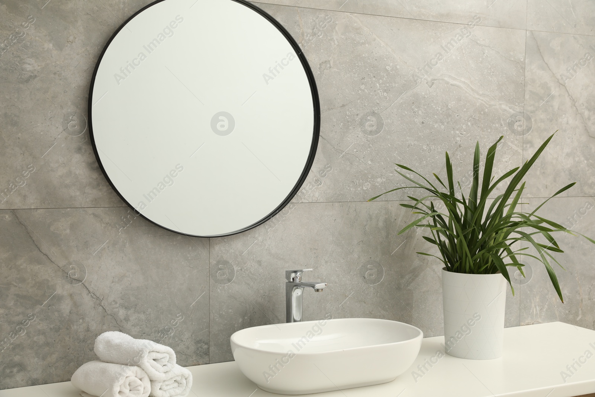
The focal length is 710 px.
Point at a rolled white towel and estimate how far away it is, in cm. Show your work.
Pixel: (135, 354)
Edges: (95, 340), (173, 365)
Size in pixels = √((173 − 95)² + (365 − 340)²) = 82 px
Actual size ≈ 20.1 cm
Distance from the camera = focal length × actual size ÷ size in pixels = 710 × 20.1 ÷ 82 = 174.0 cm
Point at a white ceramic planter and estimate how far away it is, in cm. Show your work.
Pixel: (473, 315)
Edges: (472, 274), (475, 359)
Size in pixels = √((475 − 472)² + (359 − 274)²) = 85 px
Actual size ≈ 24.2 cm
Distance from the camera = focal length × actual size ÷ size in pixels = 710 × 24.2 ÷ 85 = 202.1 cm
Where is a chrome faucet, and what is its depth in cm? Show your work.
Pixel: (297, 293)
Edges: (289, 322), (304, 269)
Size in pixels = √((304 − 289)² + (322 − 269)²) = 55 px
Actual size ≈ 15.6 cm
Distance from the camera = focal length × actual size ÷ size in pixels = 710 × 15.6 ÷ 55 = 201.4 cm
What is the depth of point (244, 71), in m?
2.030
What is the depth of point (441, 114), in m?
2.268
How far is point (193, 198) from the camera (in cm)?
199.4
